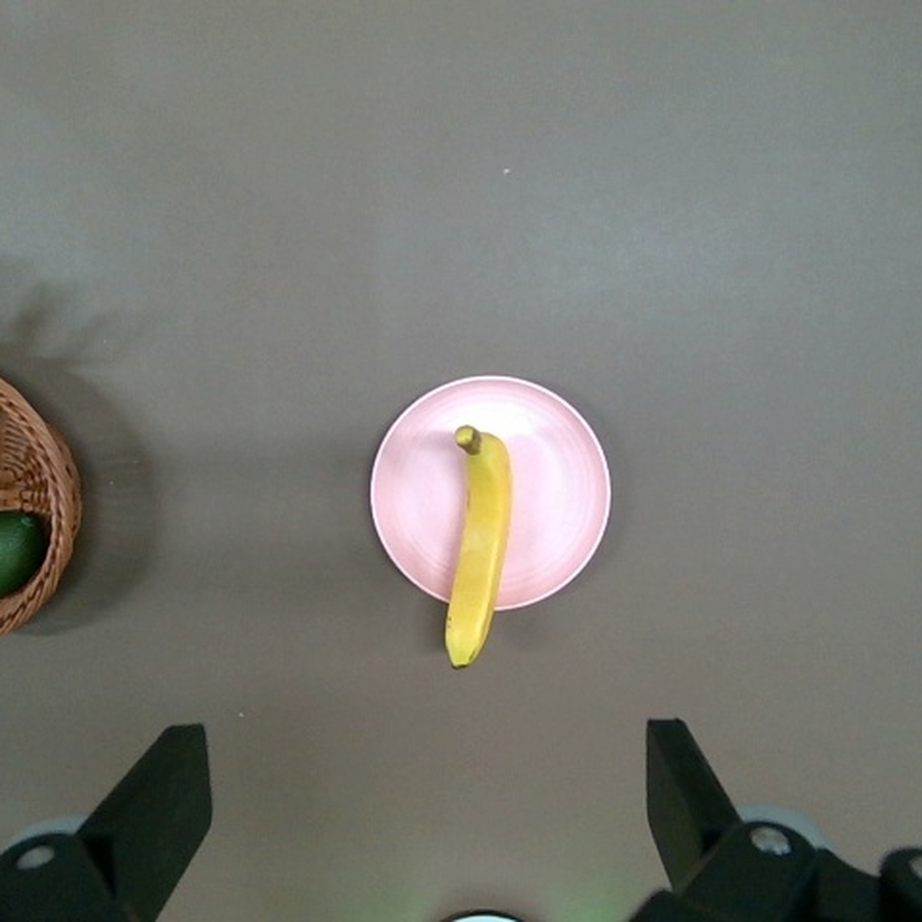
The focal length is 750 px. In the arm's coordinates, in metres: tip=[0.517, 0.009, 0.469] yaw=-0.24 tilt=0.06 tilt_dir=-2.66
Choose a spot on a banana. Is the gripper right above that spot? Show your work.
Banana: at (486, 513)
Spot straight below the gripper: (481, 460)
Gap right in the image ≈ 0.003 m
Gap up in the image ≈ -0.043 m
Image right, in the arm's axes = (cos(yaw), sin(yaw)) = (cos(-0.24), sin(-0.24)) = (0.971, -0.238)
Image up, in the arm's axes = (-sin(yaw), cos(yaw)) = (0.238, 0.971)
Move = gap right · image right + gap up · image up = 0.003 · (0.971, -0.238) + (-0.043) · (0.238, 0.971) = (-0.007, -0.042) m
New position = tip + move = (0.517, 0.009) + (-0.007, -0.042) = (0.510, -0.033) m
Distance to move = √((-0.007)² + (-0.042)²) = 0.043 m
Lined up (within 0.02 m)? 0.043 ≥ 0.02, so no
